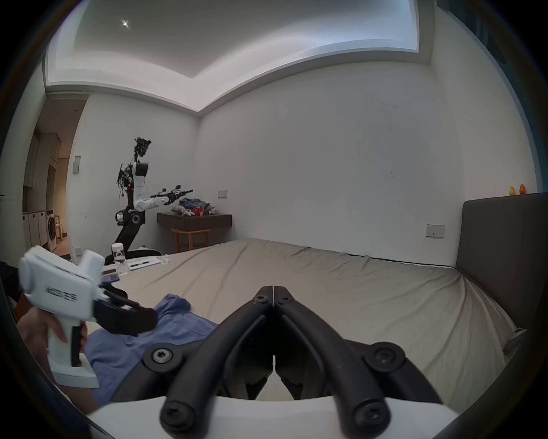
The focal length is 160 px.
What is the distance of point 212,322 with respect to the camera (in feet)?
1.342

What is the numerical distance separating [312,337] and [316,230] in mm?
1304

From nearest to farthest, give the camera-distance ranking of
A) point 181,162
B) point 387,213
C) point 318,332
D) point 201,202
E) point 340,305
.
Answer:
point 318,332 → point 340,305 → point 387,213 → point 201,202 → point 181,162

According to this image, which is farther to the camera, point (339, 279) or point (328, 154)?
point (328, 154)

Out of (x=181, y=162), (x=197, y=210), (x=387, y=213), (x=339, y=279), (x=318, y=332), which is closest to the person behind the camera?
(x=318, y=332)

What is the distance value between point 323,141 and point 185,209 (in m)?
1.510

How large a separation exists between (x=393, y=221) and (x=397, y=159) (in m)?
0.468

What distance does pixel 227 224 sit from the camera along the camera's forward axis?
5.946 feet

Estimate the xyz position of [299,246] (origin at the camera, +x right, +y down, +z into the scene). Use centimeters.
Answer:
(22.5, 22.9, 138.9)

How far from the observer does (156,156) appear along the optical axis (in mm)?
1739

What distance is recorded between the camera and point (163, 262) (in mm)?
811

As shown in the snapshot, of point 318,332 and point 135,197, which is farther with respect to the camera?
point 135,197

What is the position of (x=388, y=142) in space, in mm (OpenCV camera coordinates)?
(873, -594, 949)

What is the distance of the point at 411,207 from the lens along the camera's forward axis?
0.905m

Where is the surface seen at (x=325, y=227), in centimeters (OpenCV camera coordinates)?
(41.9, 6.5, 127.4)

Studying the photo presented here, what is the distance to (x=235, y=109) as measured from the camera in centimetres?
175.8

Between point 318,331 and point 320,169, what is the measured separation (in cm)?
133.6

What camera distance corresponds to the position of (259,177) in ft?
5.234

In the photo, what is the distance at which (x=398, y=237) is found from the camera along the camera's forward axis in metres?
0.969

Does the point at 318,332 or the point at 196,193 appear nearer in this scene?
the point at 318,332

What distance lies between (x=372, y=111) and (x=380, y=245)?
1.076m

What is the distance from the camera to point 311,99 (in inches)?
48.45

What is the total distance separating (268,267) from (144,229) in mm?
1872
